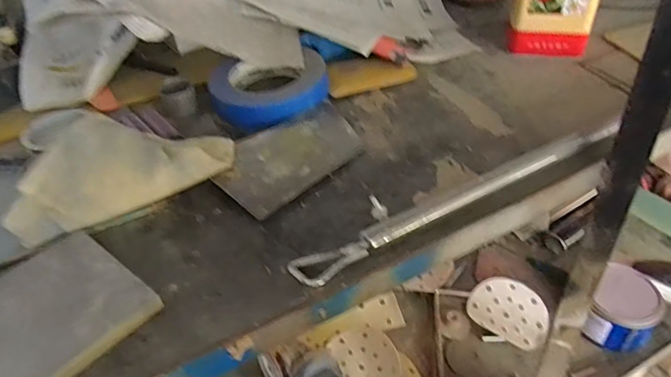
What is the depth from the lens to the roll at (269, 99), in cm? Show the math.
Opposite edges: (211, 101), (329, 81)
Physical size parallel to the image plane ≈ 11.9 cm
Size in pixels = √((329 - 211)² + (101 - 81)²) = 120 px
Focal length ≈ 500 px
Distance from the camera = focal length · physical size / size in pixels = 500 · 11.9 / 120 = 49.6 cm
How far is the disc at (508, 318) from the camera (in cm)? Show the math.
Opposite edges: (472, 289), (547, 335)
Physical size parallel to the image plane ≈ 16.4 cm
Size in pixels = √((547 - 472)² + (335 - 289)²) = 88 px
Distance from the camera = focal length · physical size / size in pixels = 500 · 16.4 / 88 = 93.2 cm
